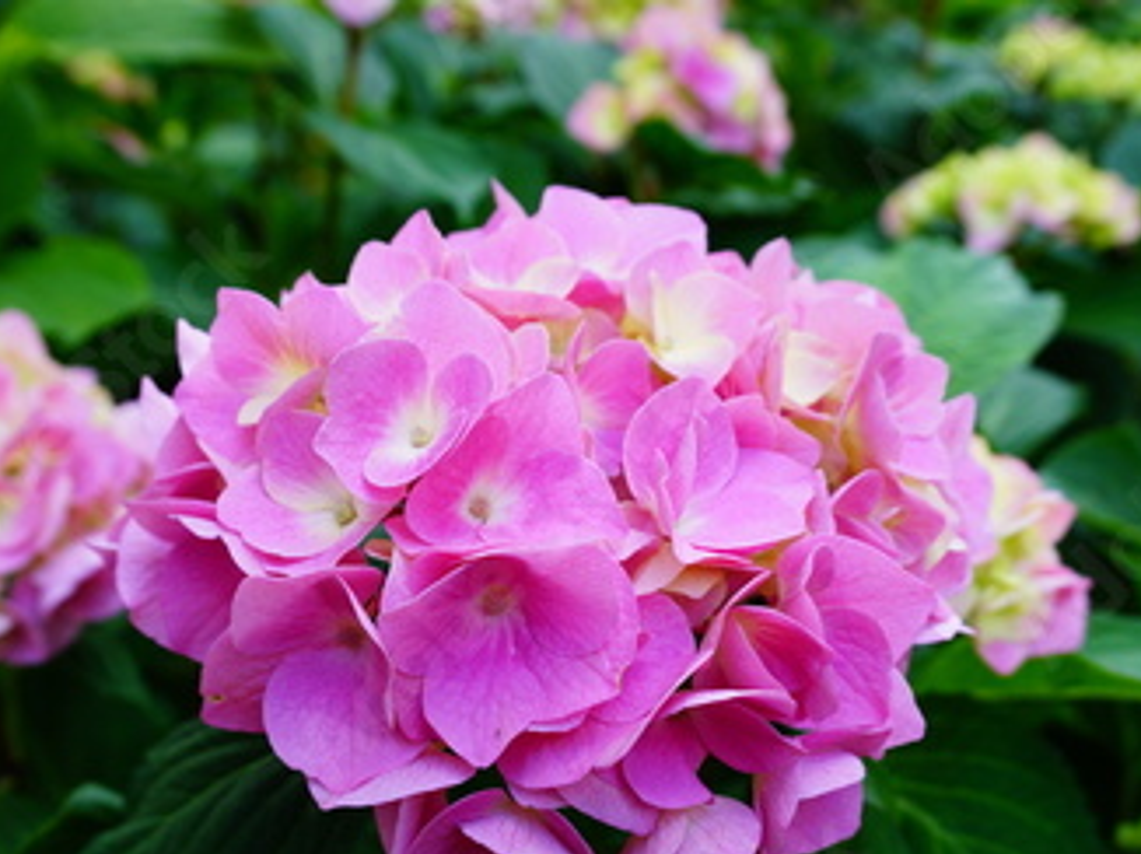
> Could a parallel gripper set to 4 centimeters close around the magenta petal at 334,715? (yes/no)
yes
